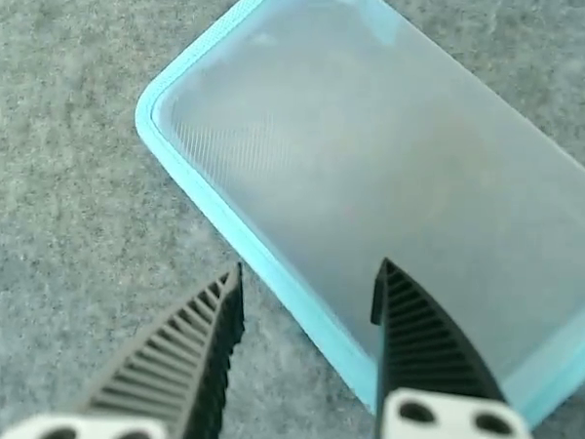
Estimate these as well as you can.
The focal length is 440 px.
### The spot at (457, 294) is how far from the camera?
Looks like 16.6 centimetres.

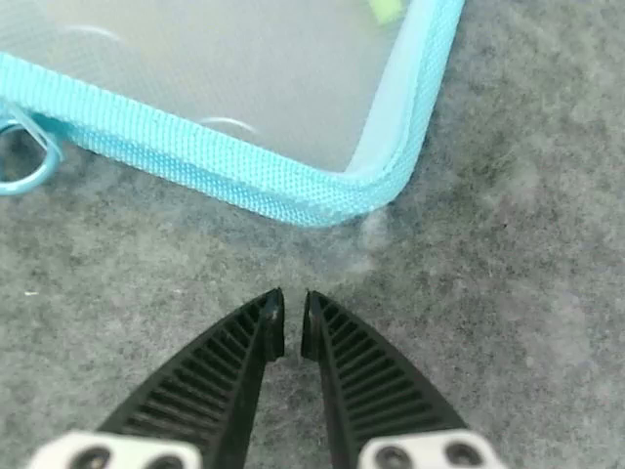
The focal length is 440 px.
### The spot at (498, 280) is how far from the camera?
Looks like 14.8 centimetres.

